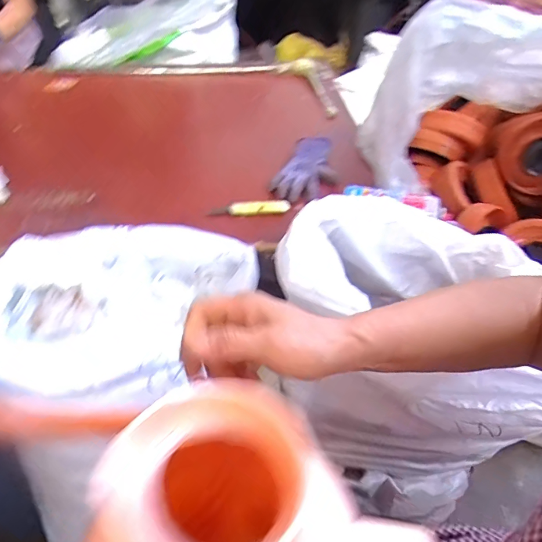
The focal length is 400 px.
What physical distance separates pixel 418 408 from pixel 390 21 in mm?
1901

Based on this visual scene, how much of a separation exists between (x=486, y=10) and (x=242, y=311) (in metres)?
0.611

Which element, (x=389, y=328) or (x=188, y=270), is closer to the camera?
(x=389, y=328)

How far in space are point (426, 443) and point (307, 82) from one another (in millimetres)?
871

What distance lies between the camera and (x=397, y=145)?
0.775 m

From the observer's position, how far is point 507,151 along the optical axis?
2.459ft

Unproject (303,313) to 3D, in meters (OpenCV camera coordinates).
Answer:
(0.025, 0.033, 0.305)

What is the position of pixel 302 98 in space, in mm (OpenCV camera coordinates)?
(82, -458, 1062)

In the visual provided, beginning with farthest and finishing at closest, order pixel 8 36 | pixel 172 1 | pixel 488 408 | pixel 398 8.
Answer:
pixel 398 8
pixel 172 1
pixel 8 36
pixel 488 408

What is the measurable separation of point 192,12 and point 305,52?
1.164 metres

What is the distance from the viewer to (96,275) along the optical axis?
1.975ft

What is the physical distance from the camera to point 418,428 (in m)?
0.557

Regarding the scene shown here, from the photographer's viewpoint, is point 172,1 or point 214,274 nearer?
point 214,274

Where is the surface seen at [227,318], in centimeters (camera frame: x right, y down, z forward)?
(-3.2, 3.5, 29.5)

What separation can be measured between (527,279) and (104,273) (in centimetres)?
54.1

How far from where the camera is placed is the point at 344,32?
85.30 inches

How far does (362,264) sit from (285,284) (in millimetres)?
161

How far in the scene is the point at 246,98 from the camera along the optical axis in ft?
3.982

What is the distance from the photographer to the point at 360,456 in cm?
65.9

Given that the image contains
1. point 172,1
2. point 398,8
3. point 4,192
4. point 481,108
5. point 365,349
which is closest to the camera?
point 365,349

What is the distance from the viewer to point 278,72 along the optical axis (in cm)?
110.5

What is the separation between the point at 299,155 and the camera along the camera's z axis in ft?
2.700

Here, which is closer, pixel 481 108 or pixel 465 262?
pixel 465 262
